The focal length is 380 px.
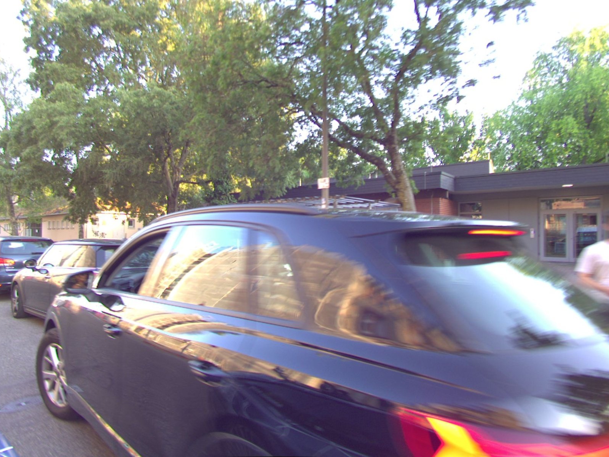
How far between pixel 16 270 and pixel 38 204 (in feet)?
91.6

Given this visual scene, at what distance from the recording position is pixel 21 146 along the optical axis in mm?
14046

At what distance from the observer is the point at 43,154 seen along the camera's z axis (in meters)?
12.4

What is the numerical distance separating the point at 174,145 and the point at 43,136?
4.48m

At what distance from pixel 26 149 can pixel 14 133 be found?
1219 mm

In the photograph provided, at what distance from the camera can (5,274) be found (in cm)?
777

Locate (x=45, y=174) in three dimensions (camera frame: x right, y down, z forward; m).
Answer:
(-10.20, -1.98, 13.45)

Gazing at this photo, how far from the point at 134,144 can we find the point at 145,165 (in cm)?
90

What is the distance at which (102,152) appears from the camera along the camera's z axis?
47.8 feet

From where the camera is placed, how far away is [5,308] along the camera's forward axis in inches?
279

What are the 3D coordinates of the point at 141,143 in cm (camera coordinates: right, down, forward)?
(-577, -276, 1216)

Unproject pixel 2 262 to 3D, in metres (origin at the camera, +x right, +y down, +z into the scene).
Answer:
(-6.91, 0.72, 7.75)

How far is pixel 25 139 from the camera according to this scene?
14.6 metres

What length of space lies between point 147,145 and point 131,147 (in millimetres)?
524

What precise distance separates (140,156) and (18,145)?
20.5ft

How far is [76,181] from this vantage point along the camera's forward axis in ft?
51.3

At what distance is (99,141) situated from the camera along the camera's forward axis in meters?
14.7

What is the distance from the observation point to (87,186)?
15316mm
